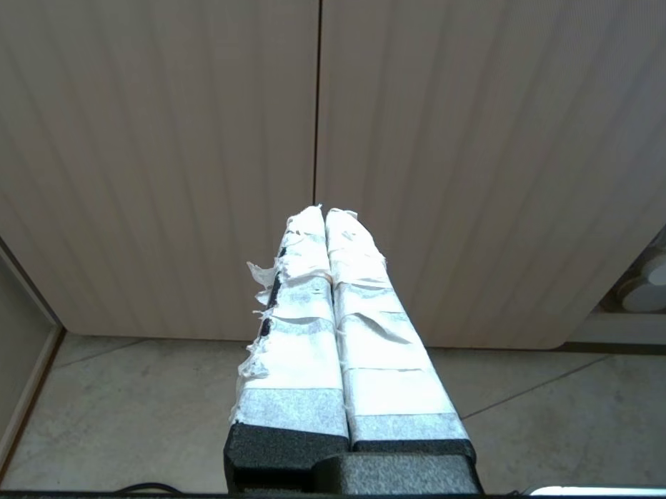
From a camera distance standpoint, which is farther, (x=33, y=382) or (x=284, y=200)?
(x=33, y=382)

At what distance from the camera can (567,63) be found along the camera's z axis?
0.425 m

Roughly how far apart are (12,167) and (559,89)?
573mm

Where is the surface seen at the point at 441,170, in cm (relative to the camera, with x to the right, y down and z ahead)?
(11.4, -8.5, 51.5)

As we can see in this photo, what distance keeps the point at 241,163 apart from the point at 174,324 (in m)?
0.377

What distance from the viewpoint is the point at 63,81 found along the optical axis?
0.416m

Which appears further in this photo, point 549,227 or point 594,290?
point 594,290

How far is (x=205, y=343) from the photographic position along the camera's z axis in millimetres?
849

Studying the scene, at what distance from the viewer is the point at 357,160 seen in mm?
501

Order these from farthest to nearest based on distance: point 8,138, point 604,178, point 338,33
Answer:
point 604,178 > point 8,138 > point 338,33

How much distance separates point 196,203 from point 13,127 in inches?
8.13

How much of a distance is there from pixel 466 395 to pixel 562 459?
16.5cm

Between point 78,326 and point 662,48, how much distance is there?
854 mm

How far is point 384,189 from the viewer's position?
0.535m

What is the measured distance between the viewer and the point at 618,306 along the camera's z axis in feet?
2.755

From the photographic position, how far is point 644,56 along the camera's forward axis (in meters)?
0.424

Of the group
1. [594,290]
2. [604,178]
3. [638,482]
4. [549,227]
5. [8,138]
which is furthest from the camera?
[638,482]

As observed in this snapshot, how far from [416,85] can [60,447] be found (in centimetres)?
75.4

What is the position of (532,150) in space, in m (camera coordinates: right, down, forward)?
(0.202, -0.101, 0.497)

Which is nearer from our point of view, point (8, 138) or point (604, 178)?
point (8, 138)

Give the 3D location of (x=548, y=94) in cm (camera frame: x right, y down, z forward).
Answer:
(19.6, -14.2, 44.8)

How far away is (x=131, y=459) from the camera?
709 mm

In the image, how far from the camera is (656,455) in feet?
2.545
